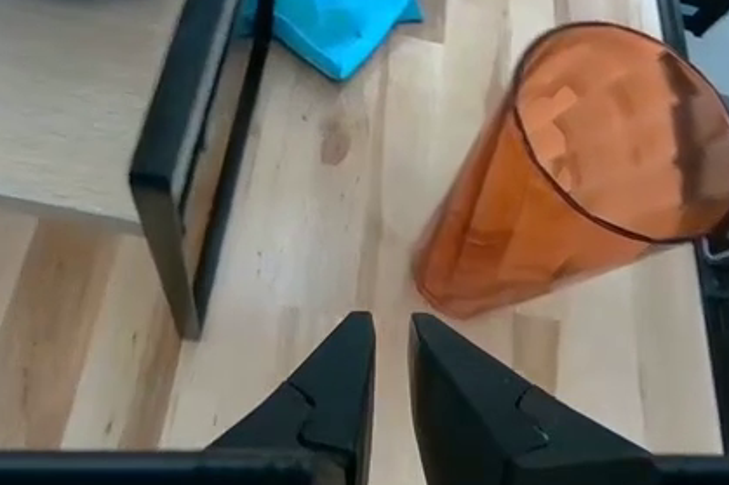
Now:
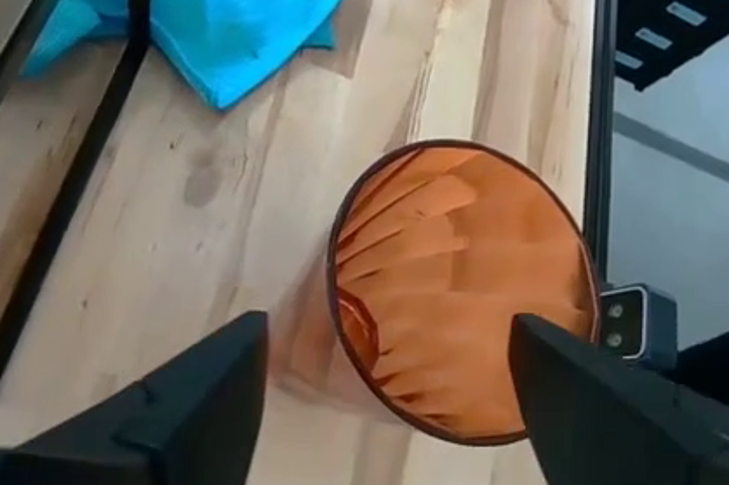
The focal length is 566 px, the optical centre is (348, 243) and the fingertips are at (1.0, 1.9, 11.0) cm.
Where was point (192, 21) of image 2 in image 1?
[306, 12]
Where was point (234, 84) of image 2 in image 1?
[348, 58]
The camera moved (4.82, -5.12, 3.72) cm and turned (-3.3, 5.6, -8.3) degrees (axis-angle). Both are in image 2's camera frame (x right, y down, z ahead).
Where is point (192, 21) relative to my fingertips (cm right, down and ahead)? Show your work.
Match in image 1: (306, 12)
Lens distortion: small
With the camera's turn undone = (306, 12) rotated by (3.3, -5.6, 8.3) degrees = (286, -37)
Disparity in x = 286 − 192 = 94 px
Pixels from centre = 286 − 348 = -62 px
Depth = (focal length × move right − pixels from centre × move ahead) / disparity = (566 × 4.82 − (-62) × 3.72) / 94 = (2728.12 − (-230.64)) / 94 = 2958.76 / 94 = 31.5 cm
Right of the camera = (x − centre x) × depth / focal length = (192 − 348) × 31.5 / 566 = -8.7 cm
Down from the camera = (y − centre y) × depth / focal length = (21 − 243) × 31.5 / 566 = -12.4 cm
Offset = (right, down, depth) − fingertips = (-8.7, -12.4, 31.5) − (1.0, 1.9, 11.0) = (-9.7, -14.3, 20.5) cm
Would closing now pinch that exact spot? no
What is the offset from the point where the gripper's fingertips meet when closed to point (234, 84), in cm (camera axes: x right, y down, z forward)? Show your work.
Match in image 1: (348, 58)
Lens distortion: small
With the camera's turn undone = (348, 58) rotated by (3.3, -5.6, 8.3) degrees = (322, 19)
Disparity in x = 322 − 234 = 88 px
Pixels from centre = 322 − 348 = -26 px
Depth = (focal length × move right − pixels from centre × move ahead) / disparity = (566 × 4.82 − (-26) × 3.72) / 88 = (2728.12 − (-96.72)) / 88 = 2824.84 / 88 = 32.1 cm
Right of the camera = (x − centre x) × depth / focal length = (234 − 348) × 32.1 / 566 = -6.5 cm
Down from the camera = (y − centre y) × depth / focal length = (84 − 243) × 32.1 / 566 = -9.0 cm
Offset = (right, down, depth) − fingertips = (-6.5, -9.0, 32.1) − (1.0, 1.9, 11.0) = (-7.5, -10.9, 21.1) cm
Would closing now pinch that exact spot? no
